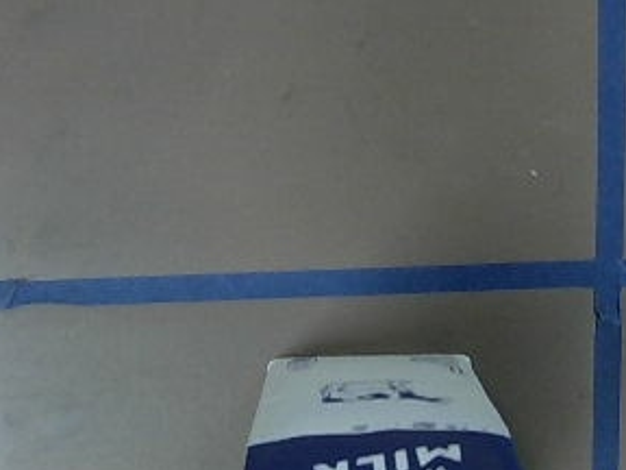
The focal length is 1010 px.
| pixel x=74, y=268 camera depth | 36.4 cm |
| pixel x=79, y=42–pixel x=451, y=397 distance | 17.6 cm |
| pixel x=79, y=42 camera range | 35.6 cm |
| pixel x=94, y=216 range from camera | 36.2 cm |
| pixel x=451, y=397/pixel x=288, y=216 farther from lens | pixel x=288, y=216 |
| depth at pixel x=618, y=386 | 36.2 cm |
